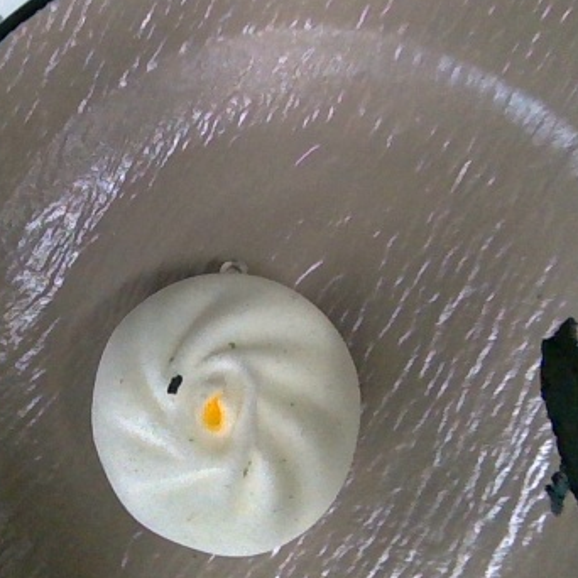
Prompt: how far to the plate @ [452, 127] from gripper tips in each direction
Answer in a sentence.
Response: 5.2 cm right, 0.8 cm up and 7.1 cm forward to get there.

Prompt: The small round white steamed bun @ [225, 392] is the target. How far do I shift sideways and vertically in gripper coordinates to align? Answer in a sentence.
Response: To line the gripper up with the small round white steamed bun @ [225, 392] in its own frame, it should move 0.3 cm left and 2.4 cm down.

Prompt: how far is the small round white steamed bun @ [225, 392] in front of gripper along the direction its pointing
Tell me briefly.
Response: Approximately 1.7 cm.

